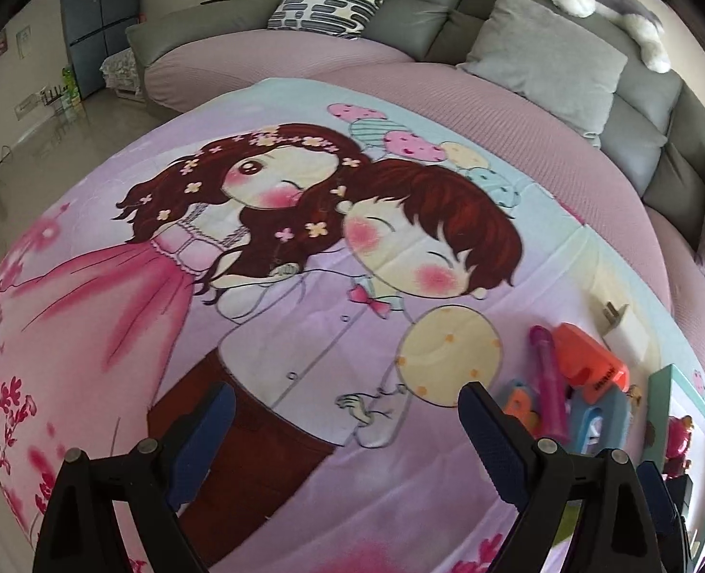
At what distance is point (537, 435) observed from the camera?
0.386 ft

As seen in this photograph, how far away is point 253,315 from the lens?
154mm

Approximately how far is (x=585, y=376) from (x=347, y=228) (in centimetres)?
17.3

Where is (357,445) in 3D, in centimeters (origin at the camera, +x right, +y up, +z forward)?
(0.3, -7.5, 12.5)

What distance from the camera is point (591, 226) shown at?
0.28m

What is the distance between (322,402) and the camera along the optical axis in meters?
0.14

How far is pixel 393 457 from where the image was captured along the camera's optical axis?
124 mm

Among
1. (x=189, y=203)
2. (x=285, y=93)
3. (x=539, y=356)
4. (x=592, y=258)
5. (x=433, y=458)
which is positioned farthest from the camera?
(x=285, y=93)

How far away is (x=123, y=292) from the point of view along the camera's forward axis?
0.15m

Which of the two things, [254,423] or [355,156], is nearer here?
[254,423]

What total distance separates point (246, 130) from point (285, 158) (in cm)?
6.9

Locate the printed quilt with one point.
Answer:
(297,310)

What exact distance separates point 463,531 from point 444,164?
0.28 meters

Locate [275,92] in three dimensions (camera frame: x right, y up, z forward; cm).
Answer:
(-9.7, 25.4, 31.3)

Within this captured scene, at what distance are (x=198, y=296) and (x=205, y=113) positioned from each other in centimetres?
25.5

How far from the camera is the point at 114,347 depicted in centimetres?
12.6

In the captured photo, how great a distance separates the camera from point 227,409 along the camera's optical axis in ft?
0.32

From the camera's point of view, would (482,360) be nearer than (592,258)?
Yes
